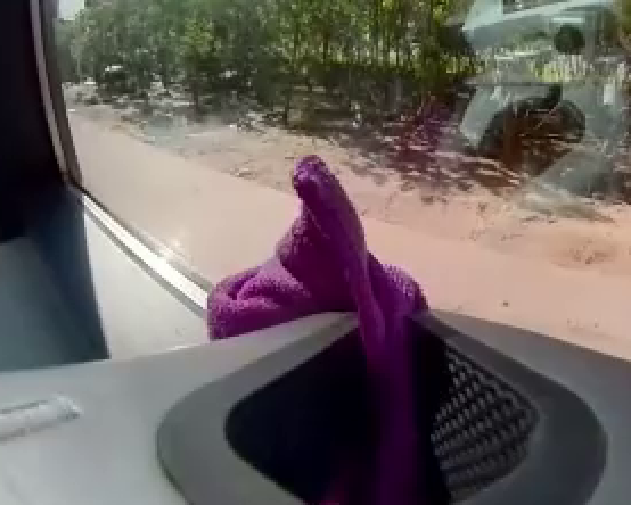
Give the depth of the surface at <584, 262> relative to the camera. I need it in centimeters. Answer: Approximately 45.8 centimeters.
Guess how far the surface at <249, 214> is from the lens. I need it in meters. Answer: It's about 0.513 meters away.
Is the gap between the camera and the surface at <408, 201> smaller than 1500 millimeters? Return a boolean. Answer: true
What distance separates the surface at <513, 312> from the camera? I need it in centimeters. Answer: Roughly 30.9 centimeters.
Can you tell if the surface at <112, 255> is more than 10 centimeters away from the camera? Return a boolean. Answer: true
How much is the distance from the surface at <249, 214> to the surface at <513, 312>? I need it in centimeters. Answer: My estimate is 36.9 centimeters.
